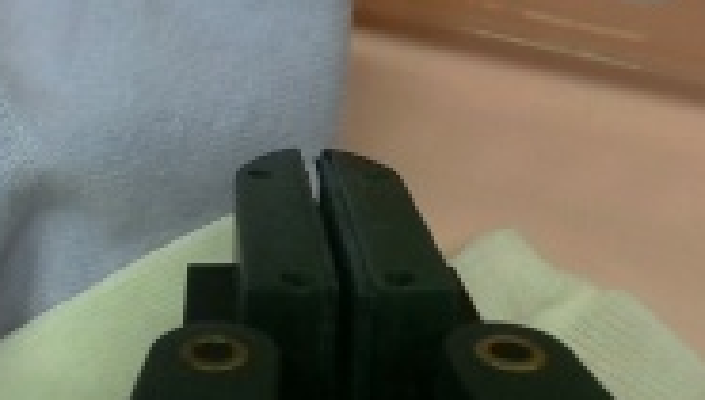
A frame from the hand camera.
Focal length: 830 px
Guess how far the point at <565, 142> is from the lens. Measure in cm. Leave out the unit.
14.4

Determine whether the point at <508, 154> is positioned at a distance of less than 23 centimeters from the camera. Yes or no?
Yes.

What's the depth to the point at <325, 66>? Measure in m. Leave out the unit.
0.113

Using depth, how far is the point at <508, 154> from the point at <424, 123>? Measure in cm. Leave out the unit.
1.5

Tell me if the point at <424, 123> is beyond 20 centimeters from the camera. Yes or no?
No.

